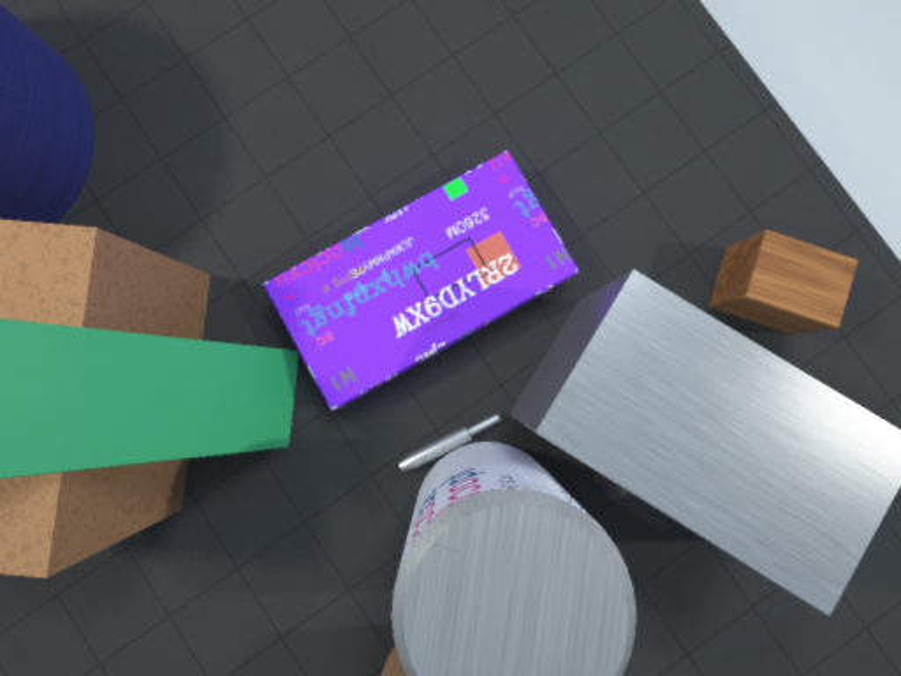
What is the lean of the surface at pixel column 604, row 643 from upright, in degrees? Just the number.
90
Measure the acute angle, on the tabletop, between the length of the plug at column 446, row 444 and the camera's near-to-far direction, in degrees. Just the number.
62
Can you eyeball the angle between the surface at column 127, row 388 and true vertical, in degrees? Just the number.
31
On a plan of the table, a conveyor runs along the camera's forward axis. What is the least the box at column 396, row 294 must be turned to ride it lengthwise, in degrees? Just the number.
59
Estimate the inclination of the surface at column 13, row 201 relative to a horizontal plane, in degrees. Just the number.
89
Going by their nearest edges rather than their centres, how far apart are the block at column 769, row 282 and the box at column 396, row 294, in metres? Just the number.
0.076
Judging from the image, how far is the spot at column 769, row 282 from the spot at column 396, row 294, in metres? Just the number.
0.178
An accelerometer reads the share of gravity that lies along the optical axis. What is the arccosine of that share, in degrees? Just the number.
4
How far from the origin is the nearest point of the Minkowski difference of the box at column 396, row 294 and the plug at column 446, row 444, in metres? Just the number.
0.039
